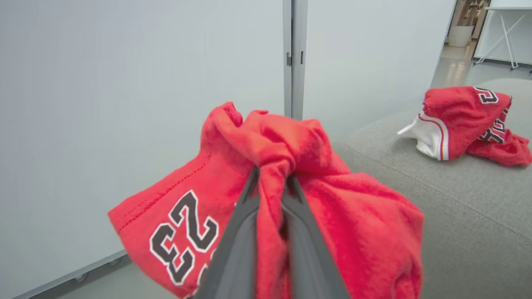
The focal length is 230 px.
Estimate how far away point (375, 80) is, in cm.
91.0
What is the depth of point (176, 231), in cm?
10.5
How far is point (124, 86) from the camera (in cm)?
44.5
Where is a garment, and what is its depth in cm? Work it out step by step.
Position in the image: (458, 126)
Edges: (465, 152), (470, 86)
Size in the image = sqrt((470 - 465)**2 + (152 - 86)**2) = 66 px
Physical size ~ 11.3 cm
Depth = focal length * physical size / size in the image = 230 * 11.3 / 66 = 39.4 cm
